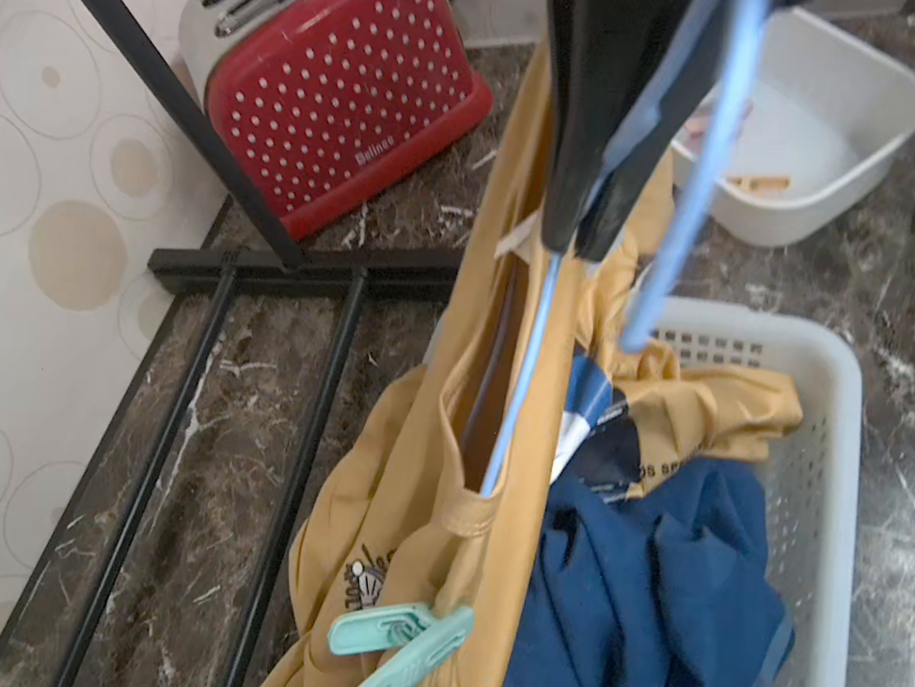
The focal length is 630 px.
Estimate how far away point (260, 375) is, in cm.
63.0
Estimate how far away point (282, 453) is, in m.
0.580
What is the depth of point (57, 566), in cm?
60.1
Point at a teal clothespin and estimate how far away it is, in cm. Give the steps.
Position in the image: (404, 625)
Edge pixels: (360, 611), (420, 682)
Size in the image = sqrt((420 - 360)^2 + (682 - 611)^2) = 93 px
Real size ≈ 3.1 cm
Distance = focal length * real size / size in the image = 630 * 3.1 / 93 = 21.0 cm
